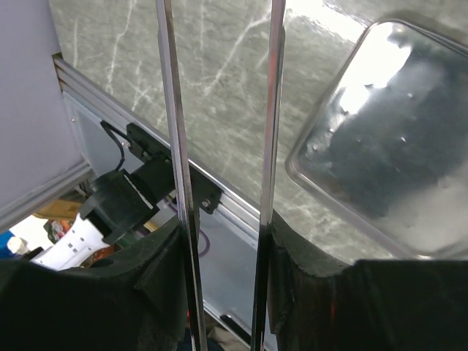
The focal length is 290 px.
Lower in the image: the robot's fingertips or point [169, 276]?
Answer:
Point [169, 276].
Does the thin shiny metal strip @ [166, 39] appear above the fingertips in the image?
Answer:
Yes.
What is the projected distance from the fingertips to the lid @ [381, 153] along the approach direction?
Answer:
10.0 centimetres.
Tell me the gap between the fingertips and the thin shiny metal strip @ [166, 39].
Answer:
8.7 centimetres.
